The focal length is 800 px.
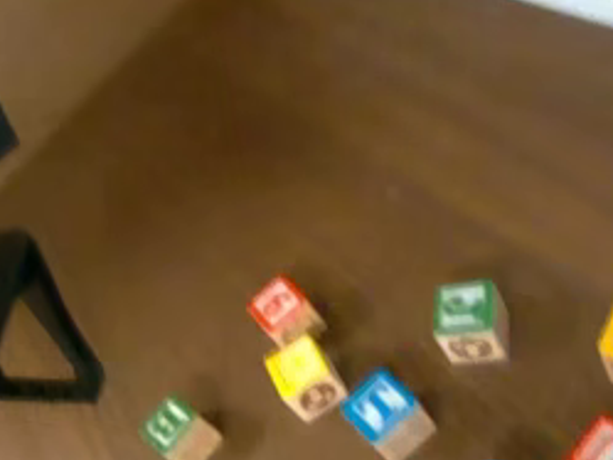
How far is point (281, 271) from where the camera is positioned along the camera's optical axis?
53.5cm

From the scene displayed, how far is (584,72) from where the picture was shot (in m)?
0.524

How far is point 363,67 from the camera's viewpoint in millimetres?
627

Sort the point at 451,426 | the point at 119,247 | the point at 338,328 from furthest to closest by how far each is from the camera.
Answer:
the point at 119,247 > the point at 338,328 > the point at 451,426

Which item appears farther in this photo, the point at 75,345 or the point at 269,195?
the point at 269,195

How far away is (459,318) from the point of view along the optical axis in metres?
0.416

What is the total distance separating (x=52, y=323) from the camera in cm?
29.5

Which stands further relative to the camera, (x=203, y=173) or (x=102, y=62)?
(x=102, y=62)

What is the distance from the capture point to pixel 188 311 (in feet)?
1.813

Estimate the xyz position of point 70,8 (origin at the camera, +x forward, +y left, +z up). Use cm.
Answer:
(76.7, 22.7, 21.2)

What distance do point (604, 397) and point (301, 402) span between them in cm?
15.2

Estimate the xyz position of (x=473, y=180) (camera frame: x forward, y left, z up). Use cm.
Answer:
(51.0, -10.1, 2.9)

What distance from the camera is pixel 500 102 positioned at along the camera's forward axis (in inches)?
21.23

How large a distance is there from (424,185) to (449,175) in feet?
0.053

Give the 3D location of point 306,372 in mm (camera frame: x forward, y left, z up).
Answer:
(437, 1, -79)

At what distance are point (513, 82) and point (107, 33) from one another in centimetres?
42.7

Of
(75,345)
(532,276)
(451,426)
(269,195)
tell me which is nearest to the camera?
(75,345)

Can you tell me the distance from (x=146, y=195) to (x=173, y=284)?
0.111 metres

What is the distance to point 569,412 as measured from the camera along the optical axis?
39.3 cm

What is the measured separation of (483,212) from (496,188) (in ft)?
0.062

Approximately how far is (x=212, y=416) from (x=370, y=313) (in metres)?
0.116

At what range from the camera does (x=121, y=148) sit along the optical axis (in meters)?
0.719
